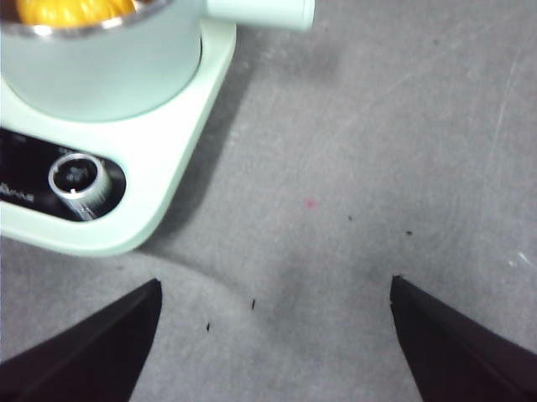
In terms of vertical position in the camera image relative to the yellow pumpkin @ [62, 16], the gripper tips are further down.
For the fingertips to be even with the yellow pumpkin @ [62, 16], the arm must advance 17.9 cm.
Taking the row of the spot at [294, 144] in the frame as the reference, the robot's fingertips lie below it.
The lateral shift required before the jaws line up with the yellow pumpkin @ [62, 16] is 14.4 cm to the left.
